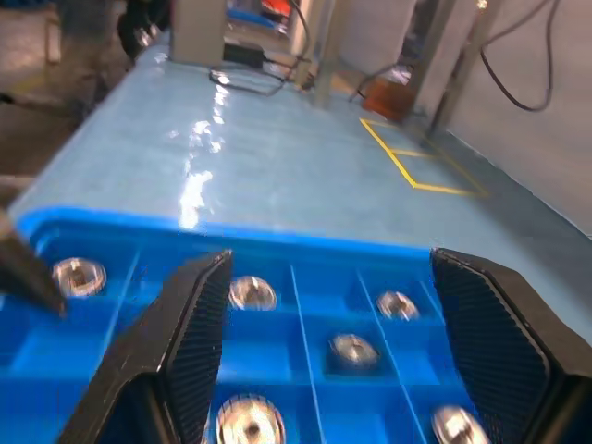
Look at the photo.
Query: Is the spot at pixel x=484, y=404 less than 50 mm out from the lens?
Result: No
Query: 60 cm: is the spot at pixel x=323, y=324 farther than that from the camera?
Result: No
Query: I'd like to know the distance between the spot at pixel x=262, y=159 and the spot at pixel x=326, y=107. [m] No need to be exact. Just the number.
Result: 0.37
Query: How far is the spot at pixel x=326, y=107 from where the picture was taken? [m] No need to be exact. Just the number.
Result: 0.83
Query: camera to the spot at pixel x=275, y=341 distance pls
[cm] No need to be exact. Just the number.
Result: 25
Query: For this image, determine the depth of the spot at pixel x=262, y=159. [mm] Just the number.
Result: 524
